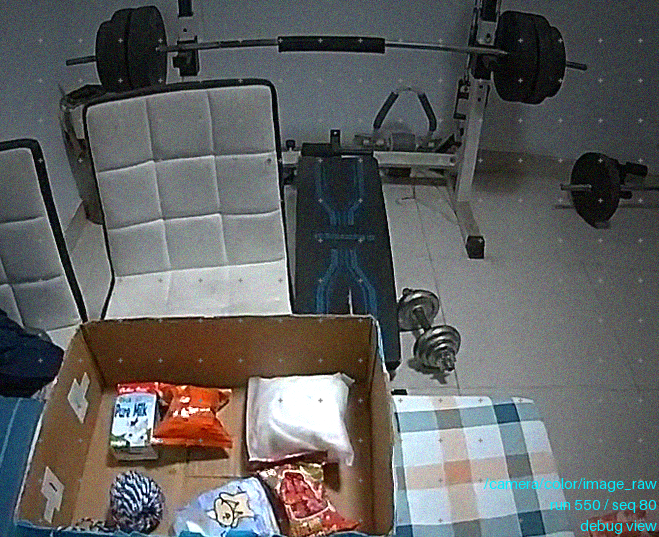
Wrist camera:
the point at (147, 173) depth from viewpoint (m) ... 1.21
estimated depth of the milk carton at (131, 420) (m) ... 0.61
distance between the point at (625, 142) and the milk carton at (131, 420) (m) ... 2.53
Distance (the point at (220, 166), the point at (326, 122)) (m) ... 1.16
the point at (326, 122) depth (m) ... 2.31
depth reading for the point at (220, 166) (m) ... 1.23
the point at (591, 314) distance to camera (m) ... 1.91
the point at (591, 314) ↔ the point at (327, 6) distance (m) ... 1.43
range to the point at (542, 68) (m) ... 1.76
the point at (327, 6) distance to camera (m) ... 2.05
